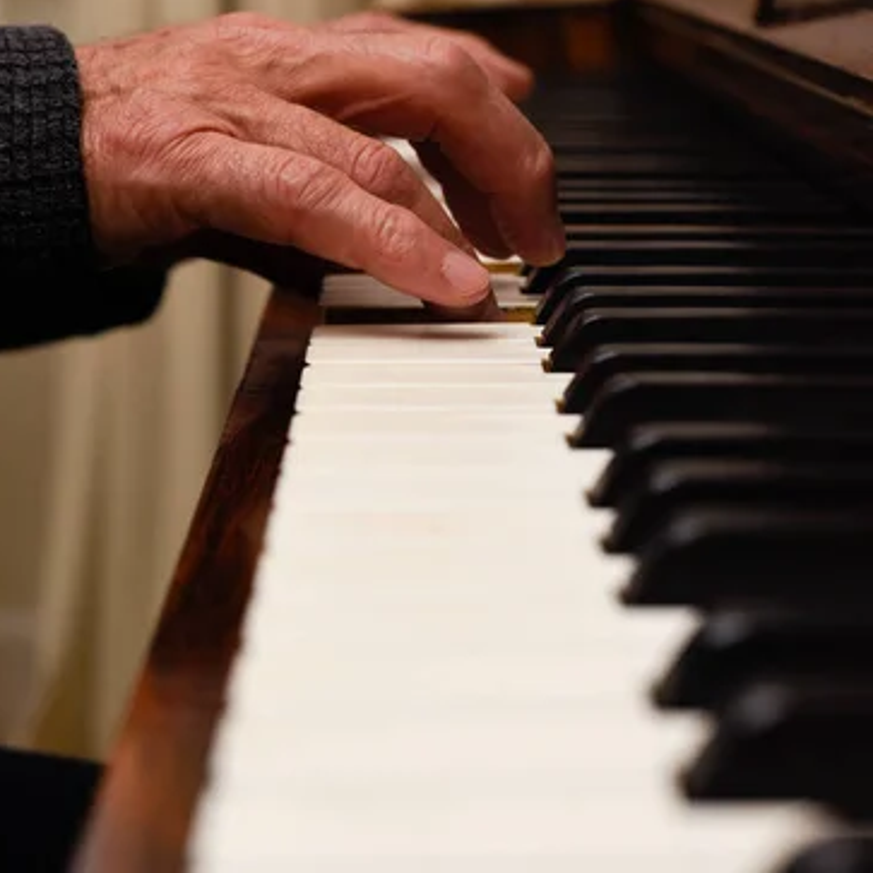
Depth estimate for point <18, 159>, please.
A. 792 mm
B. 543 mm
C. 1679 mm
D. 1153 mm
A.
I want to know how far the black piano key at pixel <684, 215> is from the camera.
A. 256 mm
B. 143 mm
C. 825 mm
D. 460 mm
C.
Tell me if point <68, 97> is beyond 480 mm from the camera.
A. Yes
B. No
A.
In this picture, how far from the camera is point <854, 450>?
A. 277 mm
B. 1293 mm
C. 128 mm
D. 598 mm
D.
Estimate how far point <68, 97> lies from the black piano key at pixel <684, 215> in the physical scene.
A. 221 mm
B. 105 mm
A.
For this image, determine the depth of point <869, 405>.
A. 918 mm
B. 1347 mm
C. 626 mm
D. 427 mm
C.
